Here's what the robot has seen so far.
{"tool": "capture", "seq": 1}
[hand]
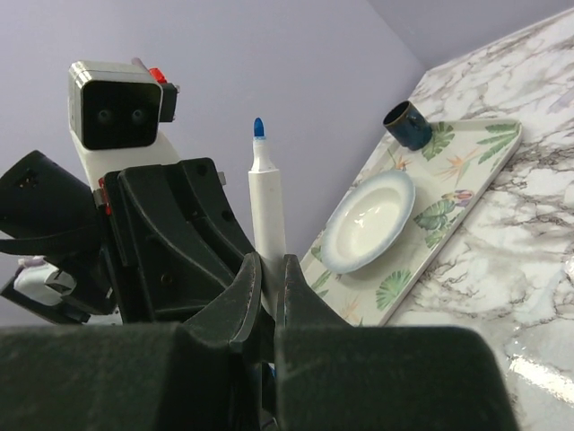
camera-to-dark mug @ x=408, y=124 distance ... 64.5 cm.
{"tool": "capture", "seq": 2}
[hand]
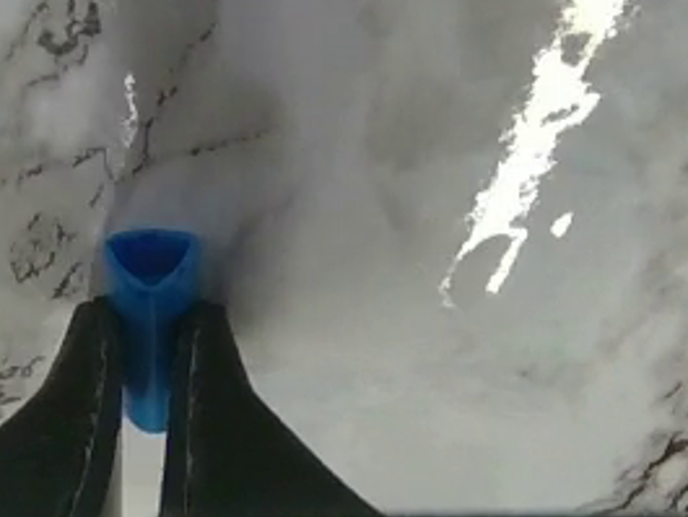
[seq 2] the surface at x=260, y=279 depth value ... 14.5 cm.
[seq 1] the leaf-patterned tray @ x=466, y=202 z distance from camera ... 49.7 cm.
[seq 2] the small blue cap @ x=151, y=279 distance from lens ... 13.5 cm.
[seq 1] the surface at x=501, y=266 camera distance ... 40.2 cm.
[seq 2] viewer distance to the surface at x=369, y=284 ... 14.5 cm.
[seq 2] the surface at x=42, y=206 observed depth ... 13.8 cm.
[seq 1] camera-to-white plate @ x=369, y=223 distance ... 63.5 cm.
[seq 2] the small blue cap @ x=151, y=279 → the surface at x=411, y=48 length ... 4.6 cm.
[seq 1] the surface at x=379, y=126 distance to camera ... 88.8 cm.
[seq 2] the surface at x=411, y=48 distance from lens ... 12.1 cm.
